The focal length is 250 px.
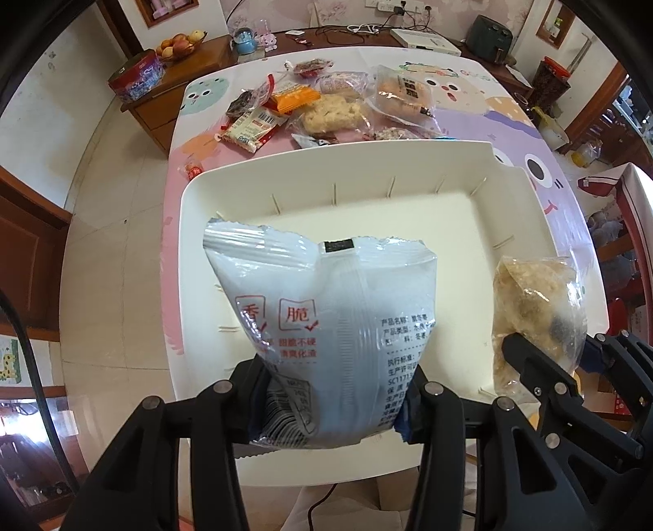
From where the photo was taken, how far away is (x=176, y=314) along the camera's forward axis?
9.48 inches

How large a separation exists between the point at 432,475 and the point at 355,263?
6.8cm

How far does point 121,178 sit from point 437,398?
70.93 inches

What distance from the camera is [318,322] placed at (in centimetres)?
6.6

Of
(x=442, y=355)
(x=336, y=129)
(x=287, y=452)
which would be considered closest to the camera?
(x=287, y=452)

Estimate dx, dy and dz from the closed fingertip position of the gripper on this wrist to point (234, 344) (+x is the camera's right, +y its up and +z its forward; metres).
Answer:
(-0.086, -0.029, 0.092)

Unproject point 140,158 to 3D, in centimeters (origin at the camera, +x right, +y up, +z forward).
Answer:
(-114.8, 74.0, 111.9)

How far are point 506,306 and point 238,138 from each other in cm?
32.7

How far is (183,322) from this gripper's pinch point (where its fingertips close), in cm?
9.9

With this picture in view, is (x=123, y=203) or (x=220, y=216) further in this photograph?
(x=123, y=203)

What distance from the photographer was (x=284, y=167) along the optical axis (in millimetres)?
192

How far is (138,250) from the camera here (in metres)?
0.97

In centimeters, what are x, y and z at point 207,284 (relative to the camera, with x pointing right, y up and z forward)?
(-10.0, -0.6, 19.7)

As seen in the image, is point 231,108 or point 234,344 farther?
point 231,108

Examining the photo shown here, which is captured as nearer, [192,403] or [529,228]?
[192,403]

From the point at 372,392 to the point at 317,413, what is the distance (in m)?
0.02

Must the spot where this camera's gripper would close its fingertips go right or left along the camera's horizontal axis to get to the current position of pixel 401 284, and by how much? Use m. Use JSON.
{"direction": "right", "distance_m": 0.026}

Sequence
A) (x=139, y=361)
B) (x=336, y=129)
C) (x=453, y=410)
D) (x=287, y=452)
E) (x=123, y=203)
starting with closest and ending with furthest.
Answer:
(x=453, y=410) → (x=287, y=452) → (x=336, y=129) → (x=139, y=361) → (x=123, y=203)

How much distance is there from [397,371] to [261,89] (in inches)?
15.06

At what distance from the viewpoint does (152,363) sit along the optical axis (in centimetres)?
85.4

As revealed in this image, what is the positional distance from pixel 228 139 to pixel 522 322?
1.167 ft

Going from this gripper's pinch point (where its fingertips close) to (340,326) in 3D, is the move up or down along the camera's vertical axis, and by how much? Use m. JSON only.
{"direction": "up", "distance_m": 0.022}

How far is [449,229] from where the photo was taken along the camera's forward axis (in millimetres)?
249

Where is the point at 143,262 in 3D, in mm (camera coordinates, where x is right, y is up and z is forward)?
(-855, 71, 958)

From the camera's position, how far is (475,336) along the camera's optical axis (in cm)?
22.3

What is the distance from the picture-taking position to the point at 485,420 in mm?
60

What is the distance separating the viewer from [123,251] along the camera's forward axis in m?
0.98
